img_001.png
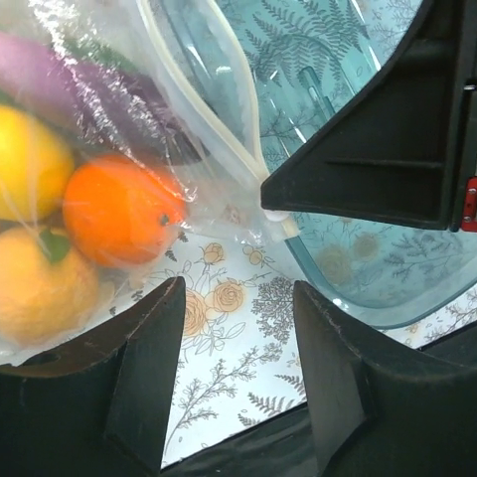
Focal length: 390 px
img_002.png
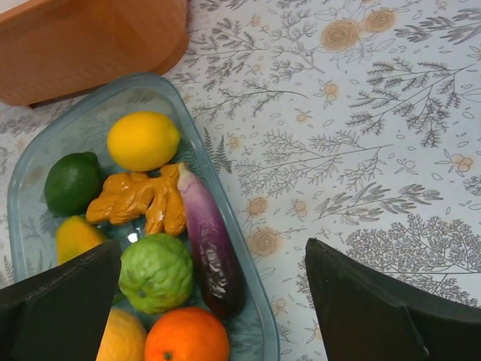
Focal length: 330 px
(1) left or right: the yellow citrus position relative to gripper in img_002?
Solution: left
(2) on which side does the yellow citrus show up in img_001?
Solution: left
